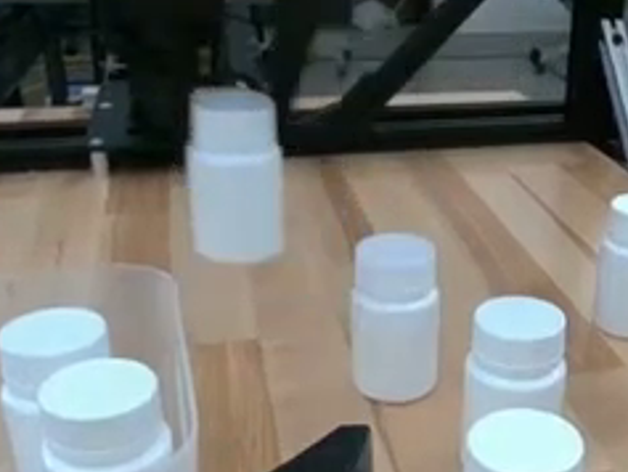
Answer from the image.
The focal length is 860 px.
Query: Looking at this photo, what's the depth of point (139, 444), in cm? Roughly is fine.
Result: Approximately 29 cm.
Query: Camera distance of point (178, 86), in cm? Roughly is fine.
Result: Approximately 69 cm.
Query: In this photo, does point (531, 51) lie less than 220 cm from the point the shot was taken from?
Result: No.
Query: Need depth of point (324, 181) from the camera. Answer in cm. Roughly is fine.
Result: Approximately 68 cm.
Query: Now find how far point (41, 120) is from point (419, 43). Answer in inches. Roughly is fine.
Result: Approximately 13 in.
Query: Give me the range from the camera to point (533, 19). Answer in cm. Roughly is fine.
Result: Approximately 456 cm.
